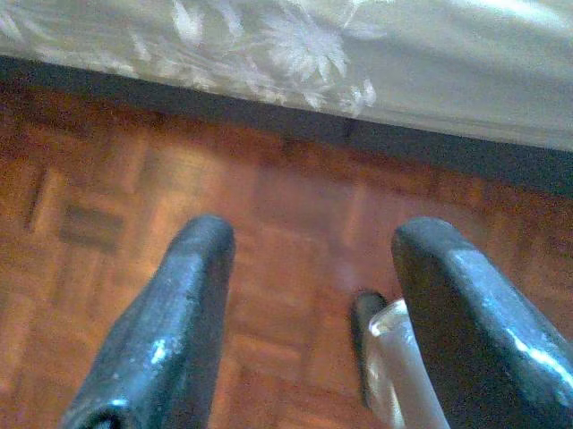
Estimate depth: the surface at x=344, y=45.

About 328 mm.

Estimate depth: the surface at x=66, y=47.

About 465 mm.

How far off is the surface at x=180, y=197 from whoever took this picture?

About 687 mm.

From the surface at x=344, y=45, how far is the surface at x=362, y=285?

About 441 mm.

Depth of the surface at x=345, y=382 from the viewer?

About 644 mm.

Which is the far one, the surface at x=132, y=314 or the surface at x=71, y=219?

The surface at x=71, y=219.

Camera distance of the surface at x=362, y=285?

About 656 mm.

